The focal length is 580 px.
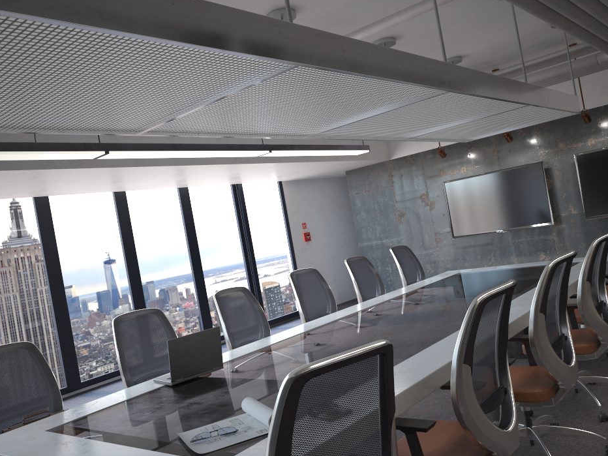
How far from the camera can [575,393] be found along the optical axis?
4273mm

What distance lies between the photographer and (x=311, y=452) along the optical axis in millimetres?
1741

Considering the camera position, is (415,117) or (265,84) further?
(415,117)

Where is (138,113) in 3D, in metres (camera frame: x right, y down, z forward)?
(-0.90, -0.62, 3.14)

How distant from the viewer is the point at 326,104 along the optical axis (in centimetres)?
378

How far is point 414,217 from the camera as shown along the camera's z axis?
10113 millimetres

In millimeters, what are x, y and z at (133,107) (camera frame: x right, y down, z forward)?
(-887, -627, 3005)

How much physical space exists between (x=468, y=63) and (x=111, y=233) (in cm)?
538

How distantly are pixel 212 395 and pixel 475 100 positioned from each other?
10.0 ft

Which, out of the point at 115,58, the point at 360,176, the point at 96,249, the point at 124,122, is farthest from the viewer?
the point at 360,176

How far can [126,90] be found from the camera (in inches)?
106

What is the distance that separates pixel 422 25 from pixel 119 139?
10.9 ft

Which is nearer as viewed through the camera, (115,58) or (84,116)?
(115,58)

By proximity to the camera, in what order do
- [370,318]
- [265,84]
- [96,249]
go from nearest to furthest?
[265,84], [370,318], [96,249]

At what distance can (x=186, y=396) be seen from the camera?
3.15 m

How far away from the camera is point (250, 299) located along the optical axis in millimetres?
5003

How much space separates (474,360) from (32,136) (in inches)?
182

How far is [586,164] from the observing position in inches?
322

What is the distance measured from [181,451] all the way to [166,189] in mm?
6982

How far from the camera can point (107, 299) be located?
7.90 m

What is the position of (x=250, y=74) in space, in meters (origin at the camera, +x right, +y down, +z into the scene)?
(-0.26, -0.74, 2.79)

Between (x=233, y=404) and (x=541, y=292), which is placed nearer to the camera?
(x=233, y=404)

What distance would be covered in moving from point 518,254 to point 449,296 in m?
4.46
